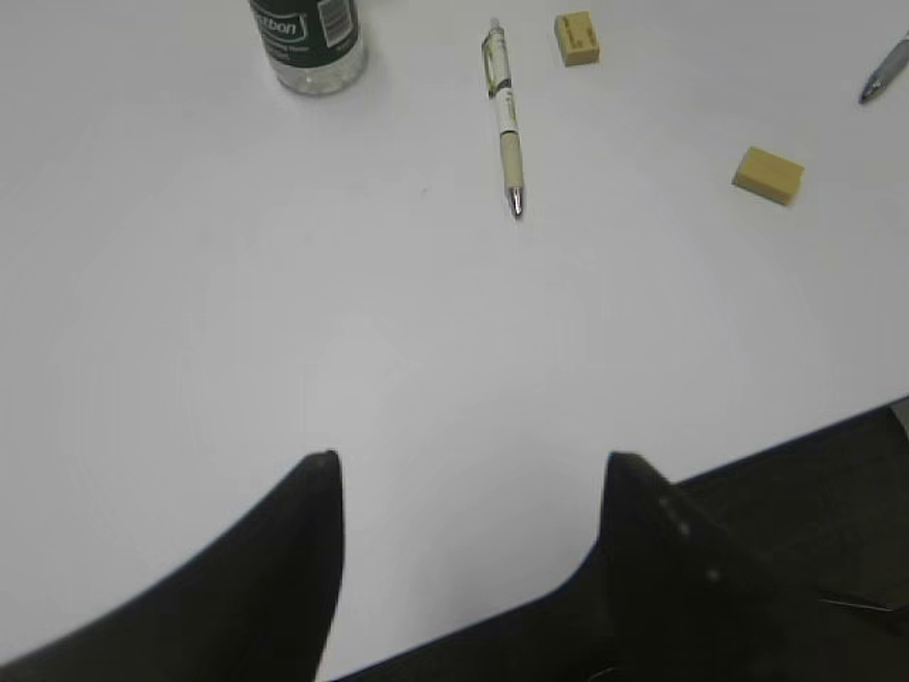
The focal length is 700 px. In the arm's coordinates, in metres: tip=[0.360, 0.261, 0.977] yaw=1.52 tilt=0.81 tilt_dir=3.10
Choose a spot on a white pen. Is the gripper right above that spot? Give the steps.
White pen: pixel (504, 120)
Spot straight below the gripper: (464, 588)
Offset right in the picture ≈ 0.024 m
Offset up in the picture ≈ 0.255 m
Picture right, in the arm's axes = (cos(yaw), sin(yaw)) = (cos(1.52), sin(1.52)) = (0.051, 0.999)
Picture up, in the arm's axes = (-sin(yaw), cos(yaw)) = (-0.999, 0.051)
Move = offset right × picture right + offset up × picture up = 0.024 × (0.051, 0.999) + 0.255 × (-0.999, 0.051) = (-0.254, 0.037) m
Target = tip + move = (0.360, 0.261) + (-0.254, 0.037) = (0.106, 0.298) m
Distance to move = √((-0.254)² + 0.037²) = 0.257 m
Lined up (within 0.02 m)? 0.257 ≥ 0.02, so no
